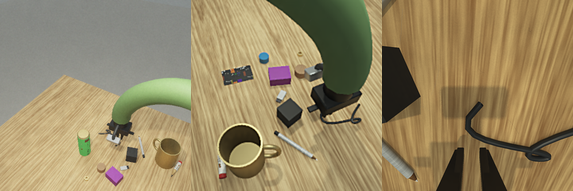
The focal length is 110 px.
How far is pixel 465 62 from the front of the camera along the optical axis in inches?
3.86

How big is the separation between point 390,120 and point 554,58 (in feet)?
0.552

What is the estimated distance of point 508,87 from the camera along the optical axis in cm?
10.7

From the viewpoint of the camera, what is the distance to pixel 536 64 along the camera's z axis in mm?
101

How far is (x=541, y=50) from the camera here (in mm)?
97

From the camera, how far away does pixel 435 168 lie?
0.139m

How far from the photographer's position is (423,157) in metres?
0.133

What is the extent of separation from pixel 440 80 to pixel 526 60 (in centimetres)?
7.8

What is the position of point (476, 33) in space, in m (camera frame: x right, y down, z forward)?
(-0.001, -0.050, 0.091)

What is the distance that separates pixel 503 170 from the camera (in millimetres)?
143

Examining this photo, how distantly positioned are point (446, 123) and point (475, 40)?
8.6 centimetres

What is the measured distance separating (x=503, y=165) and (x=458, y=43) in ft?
0.476

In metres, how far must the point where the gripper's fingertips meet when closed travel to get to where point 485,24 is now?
0.100

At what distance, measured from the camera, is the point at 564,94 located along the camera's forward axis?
11.1 centimetres

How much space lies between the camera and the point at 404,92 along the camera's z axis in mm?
86

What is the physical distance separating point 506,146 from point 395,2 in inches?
6.34

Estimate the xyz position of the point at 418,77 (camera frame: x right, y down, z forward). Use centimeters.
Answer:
(-5.5, -1.6, 10.1)

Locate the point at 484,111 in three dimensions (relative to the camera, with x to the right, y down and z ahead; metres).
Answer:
(0.007, 0.016, 0.115)

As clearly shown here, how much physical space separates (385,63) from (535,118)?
0.453 ft
